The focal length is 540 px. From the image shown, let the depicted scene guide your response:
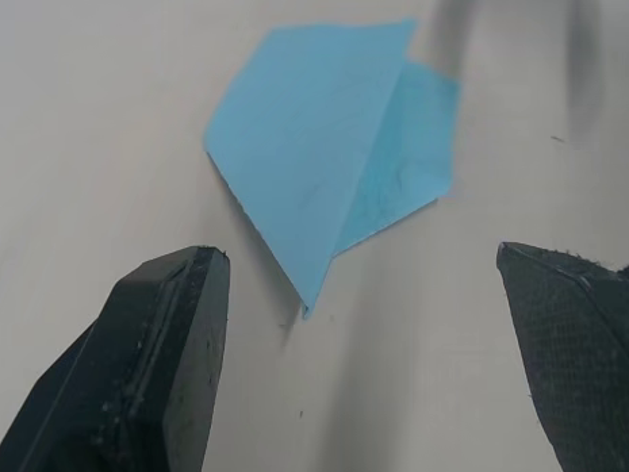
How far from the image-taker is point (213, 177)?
196 millimetres

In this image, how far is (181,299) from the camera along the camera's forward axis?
0.233ft

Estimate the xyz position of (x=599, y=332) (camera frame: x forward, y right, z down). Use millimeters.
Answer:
(67, 36, 12)

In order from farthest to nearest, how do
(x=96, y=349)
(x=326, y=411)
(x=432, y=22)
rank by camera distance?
(x=432, y=22) → (x=326, y=411) → (x=96, y=349)

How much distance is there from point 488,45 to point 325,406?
183 mm

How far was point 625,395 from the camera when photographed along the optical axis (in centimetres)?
6.2

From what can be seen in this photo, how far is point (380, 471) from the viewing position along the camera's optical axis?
14.9cm

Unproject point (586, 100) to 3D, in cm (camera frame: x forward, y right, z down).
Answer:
(23.2, 12.1, -6.0)

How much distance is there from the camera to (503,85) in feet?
0.761

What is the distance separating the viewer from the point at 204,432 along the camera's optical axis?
0.076 meters

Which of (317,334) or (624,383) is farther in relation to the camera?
(317,334)

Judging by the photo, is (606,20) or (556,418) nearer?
(556,418)

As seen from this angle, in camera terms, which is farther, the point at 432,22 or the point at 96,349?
the point at 432,22

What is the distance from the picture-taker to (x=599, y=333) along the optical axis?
0.067 metres

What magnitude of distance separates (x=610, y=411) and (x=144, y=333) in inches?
2.25

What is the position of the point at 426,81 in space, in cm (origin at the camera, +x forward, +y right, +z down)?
(22.7, 4.8, -6.7)

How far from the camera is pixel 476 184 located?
20.0 centimetres

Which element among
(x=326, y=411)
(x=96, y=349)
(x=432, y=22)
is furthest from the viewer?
(x=432, y=22)

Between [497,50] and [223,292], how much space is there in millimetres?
206

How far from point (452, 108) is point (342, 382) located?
0.123 metres

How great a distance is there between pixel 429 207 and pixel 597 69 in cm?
12.4

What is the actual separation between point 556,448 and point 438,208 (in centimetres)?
12.0

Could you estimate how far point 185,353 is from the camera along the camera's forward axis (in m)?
0.066
